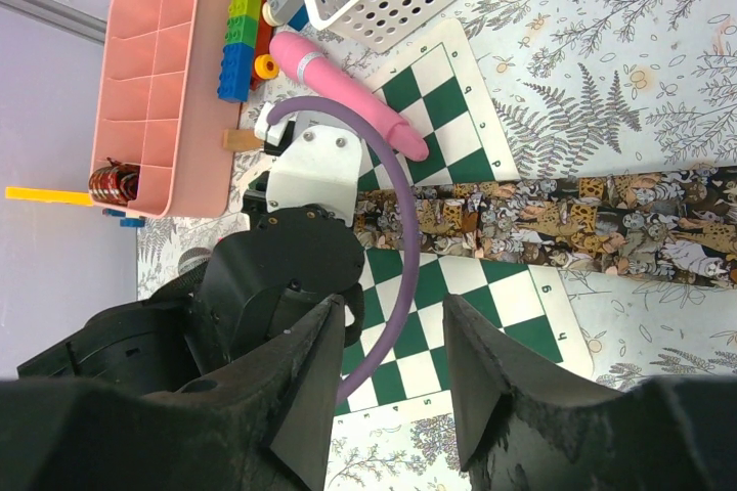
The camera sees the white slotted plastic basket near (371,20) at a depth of 38.8cm.
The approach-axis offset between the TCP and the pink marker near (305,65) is 35.4cm.
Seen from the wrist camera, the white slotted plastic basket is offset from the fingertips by 2.1cm to the left.
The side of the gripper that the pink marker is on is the left.
